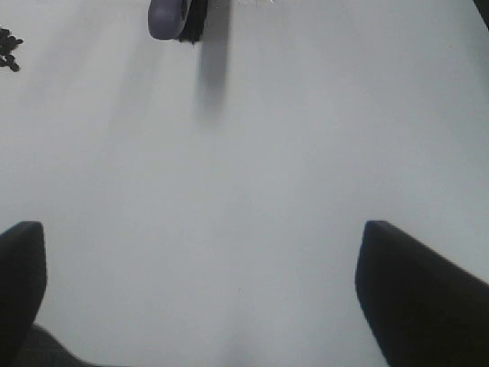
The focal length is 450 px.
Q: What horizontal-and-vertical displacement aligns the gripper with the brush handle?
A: 19 millimeters to the left and 46 millimeters up
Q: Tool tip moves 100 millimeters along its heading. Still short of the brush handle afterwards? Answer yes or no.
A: yes
